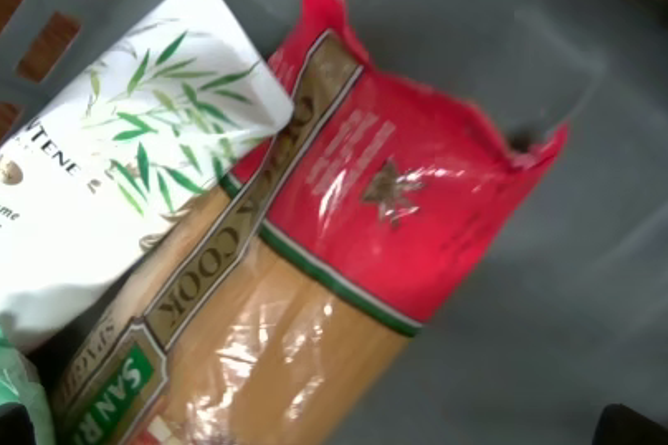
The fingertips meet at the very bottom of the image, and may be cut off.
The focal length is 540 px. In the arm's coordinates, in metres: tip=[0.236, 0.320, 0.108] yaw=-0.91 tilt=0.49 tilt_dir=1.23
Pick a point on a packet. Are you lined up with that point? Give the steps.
Packet: at (267, 311)
Going straight down, the gripper lands at: (360, 354)
Error right in the image ~ -0.026 m
Error up in the image ~ 0.012 m
Image right, in the arm's axes = (cos(yaw), sin(yaw)) = (cos(-0.91), sin(-0.91)) = (0.614, -0.790)
Image up, in the arm's axes = (-sin(yaw), cos(yaw)) = (0.790, 0.614)
Move = error right * image right + error up * image up = -0.026 * (0.614, -0.790) + 0.012 * (0.790, 0.614) = (-0.006, 0.028) m
New position = tip + move = (0.236, 0.320) + (-0.006, 0.028) = (0.230, 0.348) m
Distance to move = sqrt((-0.006)**2 + 0.028**2) = 0.029 m
Lined up (within 0.02 m)? 0.029 >= 0.02, so no
